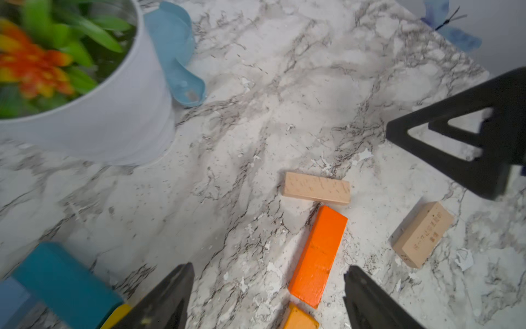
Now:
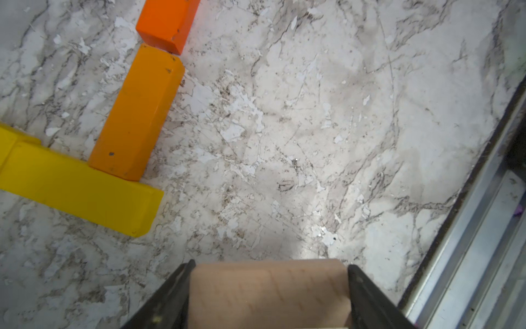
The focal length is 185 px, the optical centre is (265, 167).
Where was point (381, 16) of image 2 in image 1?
[471, 288]
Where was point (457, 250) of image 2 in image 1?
out of view
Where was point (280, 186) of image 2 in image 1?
out of view
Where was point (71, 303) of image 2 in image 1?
out of view
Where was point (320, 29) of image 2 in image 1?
[422, 292]
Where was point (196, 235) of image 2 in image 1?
out of view
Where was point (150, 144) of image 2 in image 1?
out of view
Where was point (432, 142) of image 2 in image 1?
out of view
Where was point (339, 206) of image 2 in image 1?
out of view
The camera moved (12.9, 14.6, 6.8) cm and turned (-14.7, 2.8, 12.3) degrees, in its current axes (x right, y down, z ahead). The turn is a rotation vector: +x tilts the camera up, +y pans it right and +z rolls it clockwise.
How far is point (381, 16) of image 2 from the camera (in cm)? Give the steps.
In image 1: (471, 288)
Lens distortion: small, but non-square pixels can throw off triangulation
Depth ≈ 16.6 cm
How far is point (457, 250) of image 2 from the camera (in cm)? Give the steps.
In image 1: out of view, so can't triangulate
Depth ≈ 14.8 cm
